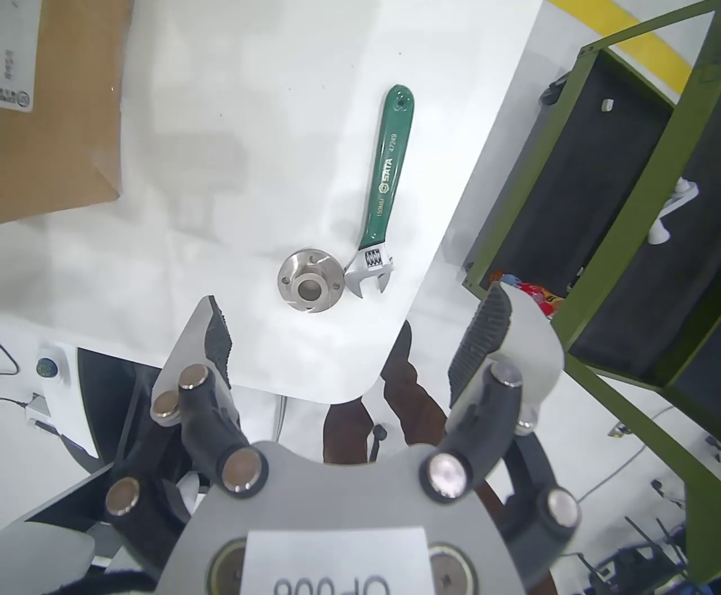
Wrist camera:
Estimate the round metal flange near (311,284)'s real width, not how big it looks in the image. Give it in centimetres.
6

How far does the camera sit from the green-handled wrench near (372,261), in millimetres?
224

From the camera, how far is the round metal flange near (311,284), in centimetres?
23

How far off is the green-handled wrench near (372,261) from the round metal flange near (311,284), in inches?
2

